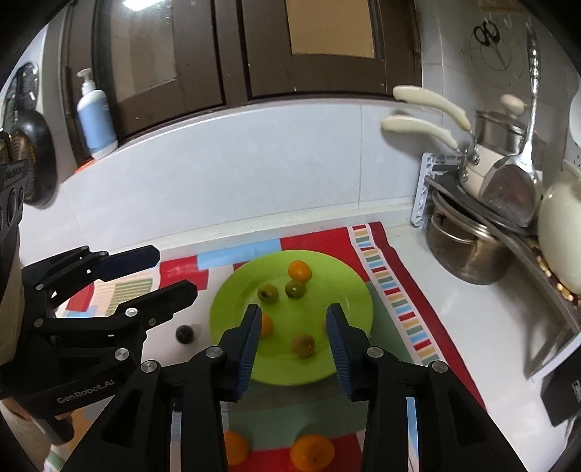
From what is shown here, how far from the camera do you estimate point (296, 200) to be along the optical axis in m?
0.39

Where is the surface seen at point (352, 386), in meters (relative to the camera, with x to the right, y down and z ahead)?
(0.021, 0.048, 0.067)

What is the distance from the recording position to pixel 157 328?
28.8cm

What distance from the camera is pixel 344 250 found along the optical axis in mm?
386

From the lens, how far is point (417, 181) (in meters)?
0.40

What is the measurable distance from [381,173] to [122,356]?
1.417 feet

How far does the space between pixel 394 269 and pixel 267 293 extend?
8.27 inches

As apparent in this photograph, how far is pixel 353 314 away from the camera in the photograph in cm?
27.5

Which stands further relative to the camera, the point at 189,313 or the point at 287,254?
the point at 287,254

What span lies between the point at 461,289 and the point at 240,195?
406 millimetres

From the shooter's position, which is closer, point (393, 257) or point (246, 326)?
point (246, 326)

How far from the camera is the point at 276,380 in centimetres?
21.2

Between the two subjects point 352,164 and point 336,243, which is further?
point 336,243

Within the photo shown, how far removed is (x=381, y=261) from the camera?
0.36m

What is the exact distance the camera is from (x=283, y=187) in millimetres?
366

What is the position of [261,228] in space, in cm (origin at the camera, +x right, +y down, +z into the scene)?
(-5.6, -3.7, 39.3)

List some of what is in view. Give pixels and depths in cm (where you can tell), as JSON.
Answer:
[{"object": "dark fruit", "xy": [184, 333], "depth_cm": 26.0}, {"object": "lime green plate", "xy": [334, 275], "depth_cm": 33.1}, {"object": "yellowish fruit", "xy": [303, 346], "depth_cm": 23.6}, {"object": "blue soap bottle", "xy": [96, 120]}]

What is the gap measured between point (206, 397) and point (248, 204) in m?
0.35
